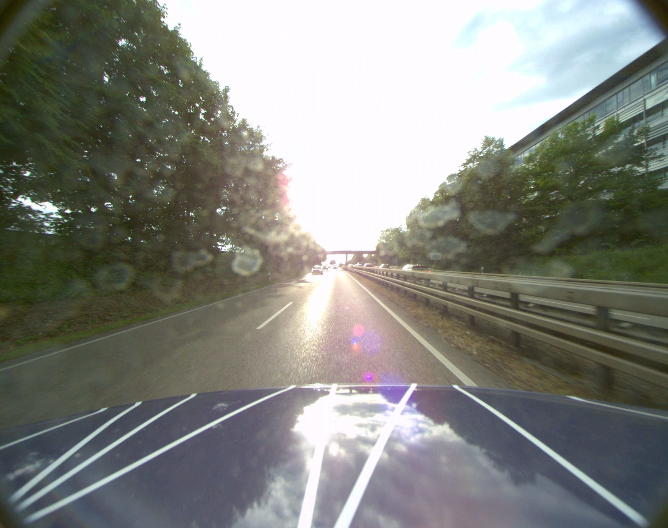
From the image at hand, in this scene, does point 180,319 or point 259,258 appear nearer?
point 180,319

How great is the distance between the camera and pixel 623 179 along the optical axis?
19.8 m

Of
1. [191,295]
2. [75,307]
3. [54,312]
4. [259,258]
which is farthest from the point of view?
[259,258]

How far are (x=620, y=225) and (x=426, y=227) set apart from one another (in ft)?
63.0

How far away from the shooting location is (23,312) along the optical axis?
24.8ft

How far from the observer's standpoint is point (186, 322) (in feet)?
24.4

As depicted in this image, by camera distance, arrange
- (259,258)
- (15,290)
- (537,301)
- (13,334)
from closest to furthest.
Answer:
1. (537,301)
2. (13,334)
3. (15,290)
4. (259,258)

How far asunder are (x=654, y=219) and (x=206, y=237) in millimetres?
35854

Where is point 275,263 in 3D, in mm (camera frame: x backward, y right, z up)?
(-42066, -10677, 553)

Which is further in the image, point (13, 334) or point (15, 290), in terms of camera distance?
point (15, 290)

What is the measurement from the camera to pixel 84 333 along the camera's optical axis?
7.81 meters

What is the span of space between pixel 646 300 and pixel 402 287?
39.6ft

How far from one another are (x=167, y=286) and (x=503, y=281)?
87.0 ft

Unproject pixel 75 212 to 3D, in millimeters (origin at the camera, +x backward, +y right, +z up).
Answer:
(-11628, -12867, 2673)

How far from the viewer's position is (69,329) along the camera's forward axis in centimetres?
776

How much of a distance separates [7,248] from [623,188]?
36.9 meters

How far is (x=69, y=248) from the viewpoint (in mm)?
10746

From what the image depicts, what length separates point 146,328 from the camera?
270 inches

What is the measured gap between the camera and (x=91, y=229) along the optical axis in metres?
10.4

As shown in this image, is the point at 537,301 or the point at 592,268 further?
the point at 592,268

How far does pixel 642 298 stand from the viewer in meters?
11.4

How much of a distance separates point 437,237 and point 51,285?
3824 cm

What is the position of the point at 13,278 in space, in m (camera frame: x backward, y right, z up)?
(-7.89, -10.83, -0.39)
